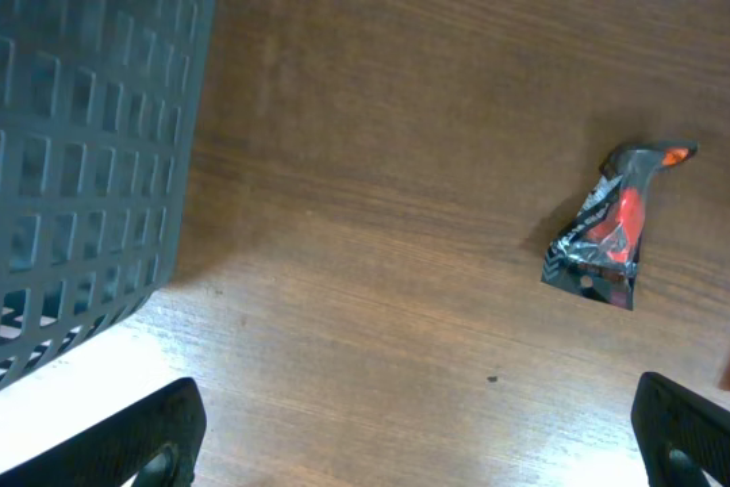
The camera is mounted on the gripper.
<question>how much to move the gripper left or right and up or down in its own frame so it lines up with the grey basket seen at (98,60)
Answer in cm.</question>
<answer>16.8 centimetres to the left, 5.9 centimetres up.</answer>
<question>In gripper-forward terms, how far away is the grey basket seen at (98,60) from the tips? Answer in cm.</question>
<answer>About 17.3 centimetres.</answer>
